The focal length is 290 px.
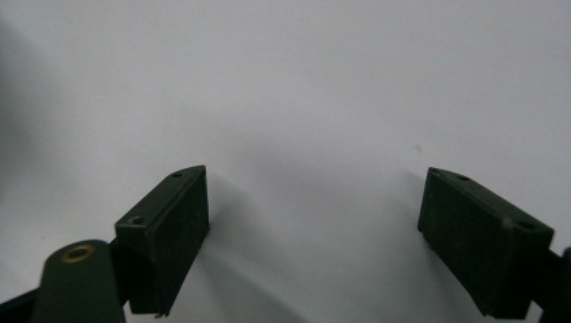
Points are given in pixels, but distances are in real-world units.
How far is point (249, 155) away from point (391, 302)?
7.1cm

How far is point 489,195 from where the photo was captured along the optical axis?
0.070 metres

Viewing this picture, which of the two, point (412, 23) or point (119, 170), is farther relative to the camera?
point (412, 23)

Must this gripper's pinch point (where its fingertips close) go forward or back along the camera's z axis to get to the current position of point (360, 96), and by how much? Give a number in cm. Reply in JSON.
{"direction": "forward", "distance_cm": 1.9}

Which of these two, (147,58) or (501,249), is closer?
(501,249)

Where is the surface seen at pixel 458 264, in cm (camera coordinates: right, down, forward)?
(4.3, 2.6, 7.3)

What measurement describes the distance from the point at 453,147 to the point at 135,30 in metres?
0.166

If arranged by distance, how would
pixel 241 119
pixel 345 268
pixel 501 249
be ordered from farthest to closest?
1. pixel 241 119
2. pixel 345 268
3. pixel 501 249

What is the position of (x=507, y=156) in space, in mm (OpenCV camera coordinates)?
(89, -2, 116)

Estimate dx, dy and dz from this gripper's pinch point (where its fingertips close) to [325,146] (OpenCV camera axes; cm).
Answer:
(0.7, -1.3, 0.6)

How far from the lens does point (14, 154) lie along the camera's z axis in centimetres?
11.9

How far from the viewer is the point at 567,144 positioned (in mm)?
118

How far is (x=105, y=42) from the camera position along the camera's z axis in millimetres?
152

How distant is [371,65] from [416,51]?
0.026 metres

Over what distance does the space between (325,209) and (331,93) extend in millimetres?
55

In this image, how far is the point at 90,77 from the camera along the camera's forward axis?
0.139 meters

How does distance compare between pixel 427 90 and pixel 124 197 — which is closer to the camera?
pixel 124 197

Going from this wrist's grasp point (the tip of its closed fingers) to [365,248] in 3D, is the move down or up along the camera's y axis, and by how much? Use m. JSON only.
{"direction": "down", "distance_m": 0.023}

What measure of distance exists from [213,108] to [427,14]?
0.128 meters

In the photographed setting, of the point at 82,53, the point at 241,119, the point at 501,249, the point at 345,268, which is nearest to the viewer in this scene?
the point at 501,249

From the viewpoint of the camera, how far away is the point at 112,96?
0.437 ft

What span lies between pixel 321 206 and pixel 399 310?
0.041 m

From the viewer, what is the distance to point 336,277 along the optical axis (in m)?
0.095

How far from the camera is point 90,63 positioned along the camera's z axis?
144mm

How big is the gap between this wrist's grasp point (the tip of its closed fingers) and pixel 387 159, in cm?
3.3

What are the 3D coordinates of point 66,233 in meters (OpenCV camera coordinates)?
(-0.077, 0.026, 0.103)

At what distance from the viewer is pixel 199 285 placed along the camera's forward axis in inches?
3.71
